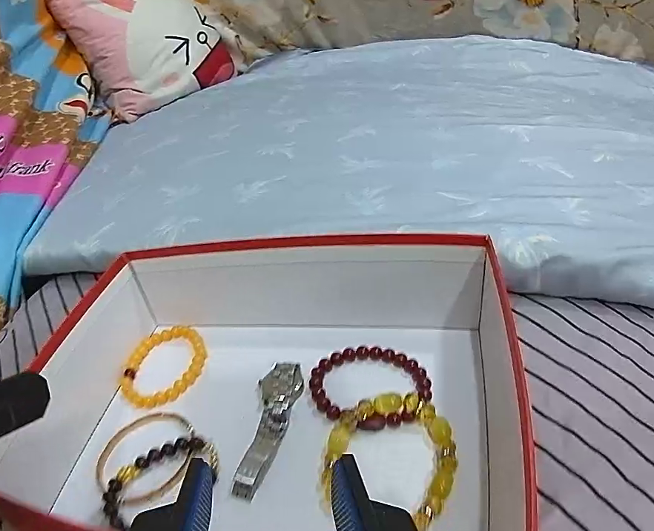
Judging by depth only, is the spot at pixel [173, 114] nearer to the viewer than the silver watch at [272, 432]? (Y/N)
N
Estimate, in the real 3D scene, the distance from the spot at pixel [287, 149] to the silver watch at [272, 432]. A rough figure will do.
Estimated: 33cm.
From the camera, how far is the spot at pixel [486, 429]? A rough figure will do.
Somewhere near 21cm.
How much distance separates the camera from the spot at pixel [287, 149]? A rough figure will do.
Maybe 48cm.
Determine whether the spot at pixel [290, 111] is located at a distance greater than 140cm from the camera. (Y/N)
N
